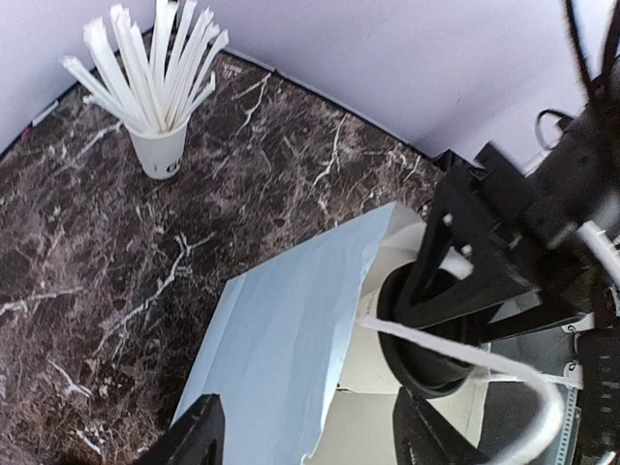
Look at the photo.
camera-to-spot at 188,186 distance	46.3 centimeters
camera-to-spot at 408,406 distance	7.9 centimeters
camera-to-spot at 172,276 distance	40.3 centimeters
